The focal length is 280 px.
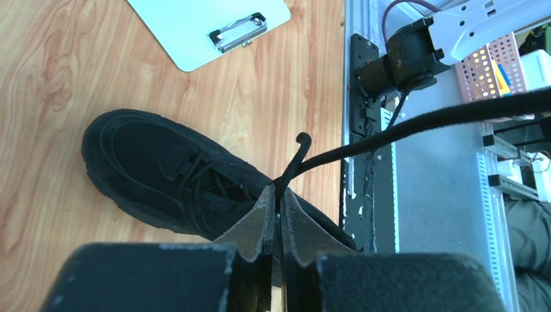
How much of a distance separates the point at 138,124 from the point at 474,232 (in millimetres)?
708

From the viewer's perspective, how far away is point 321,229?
90 mm

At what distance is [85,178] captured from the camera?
26.0cm

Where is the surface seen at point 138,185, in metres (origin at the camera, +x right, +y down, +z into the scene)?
(-0.116, 0.022, 0.229)

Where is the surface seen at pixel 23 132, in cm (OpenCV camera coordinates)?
(-22.5, -2.3, 24.2)

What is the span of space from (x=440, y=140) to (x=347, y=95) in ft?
0.945

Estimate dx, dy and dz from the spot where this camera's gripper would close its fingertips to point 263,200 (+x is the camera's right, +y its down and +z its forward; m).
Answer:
(-0.006, 0.000, -0.031)

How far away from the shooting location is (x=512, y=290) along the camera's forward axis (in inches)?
25.89

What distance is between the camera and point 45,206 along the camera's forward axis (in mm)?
241

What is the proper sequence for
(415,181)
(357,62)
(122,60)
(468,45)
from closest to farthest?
(122,60), (468,45), (357,62), (415,181)

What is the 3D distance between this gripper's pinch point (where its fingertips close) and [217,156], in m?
0.123

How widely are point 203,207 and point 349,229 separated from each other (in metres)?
0.266

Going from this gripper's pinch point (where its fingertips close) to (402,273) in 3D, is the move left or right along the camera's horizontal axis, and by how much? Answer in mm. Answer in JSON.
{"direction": "right", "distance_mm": 16}

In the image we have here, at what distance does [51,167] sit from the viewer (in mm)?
248

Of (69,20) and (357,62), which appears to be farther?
(357,62)

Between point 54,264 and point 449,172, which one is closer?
point 54,264

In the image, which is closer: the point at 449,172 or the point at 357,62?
the point at 357,62

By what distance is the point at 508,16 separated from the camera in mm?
319

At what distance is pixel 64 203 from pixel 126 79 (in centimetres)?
13.7

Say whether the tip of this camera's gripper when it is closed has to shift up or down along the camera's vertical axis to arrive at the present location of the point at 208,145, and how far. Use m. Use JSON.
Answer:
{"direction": "up", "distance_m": 0.030}

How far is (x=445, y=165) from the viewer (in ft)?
2.018

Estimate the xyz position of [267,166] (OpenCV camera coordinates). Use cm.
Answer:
(-1.7, 1.0, 37.1)

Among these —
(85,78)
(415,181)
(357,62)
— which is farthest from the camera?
(415,181)

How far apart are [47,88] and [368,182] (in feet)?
1.419

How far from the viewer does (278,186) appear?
0.448 feet

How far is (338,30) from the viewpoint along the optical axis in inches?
20.08

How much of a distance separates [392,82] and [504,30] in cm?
15.0
